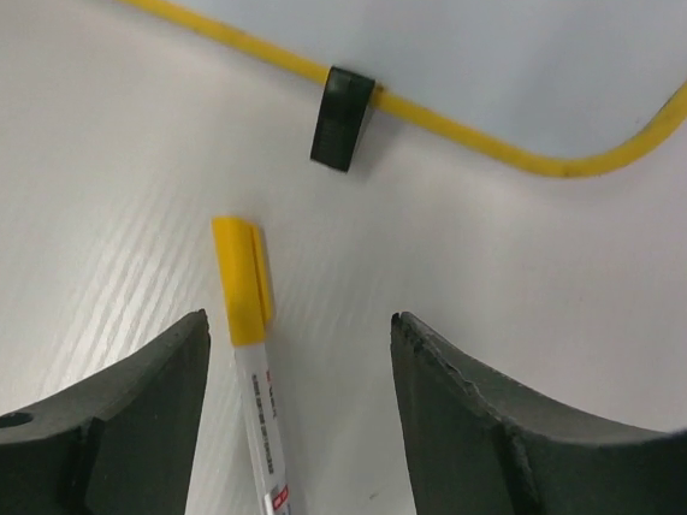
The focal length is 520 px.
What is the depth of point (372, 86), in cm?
14.5
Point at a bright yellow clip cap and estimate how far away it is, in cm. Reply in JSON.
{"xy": [237, 234], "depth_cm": 16.6}
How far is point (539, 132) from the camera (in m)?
0.14
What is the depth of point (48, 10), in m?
0.19
